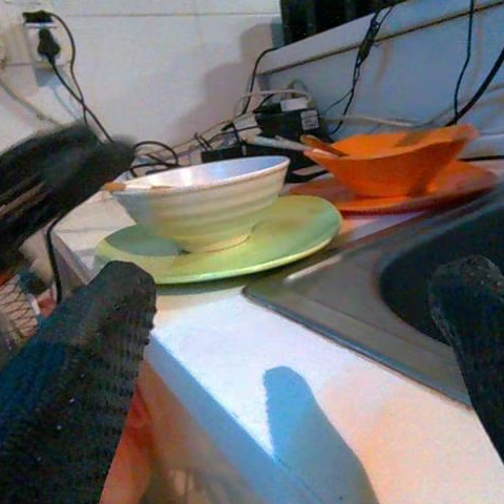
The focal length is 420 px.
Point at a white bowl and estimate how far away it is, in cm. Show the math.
Position in the image: (214, 202)
Edges: (134, 220), (278, 195)
Apparent span = √((278 − 134)² + (220 − 195)²) = 146 px
True span ≈ 11.8 cm
Distance = focal length × true span ÷ apparent span = 420 × 11.8 ÷ 146 = 33.9 cm
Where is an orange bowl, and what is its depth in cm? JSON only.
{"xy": [403, 168], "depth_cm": 41.8}
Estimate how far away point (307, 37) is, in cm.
87.2
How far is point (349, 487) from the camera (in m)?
0.133
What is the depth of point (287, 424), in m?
0.164
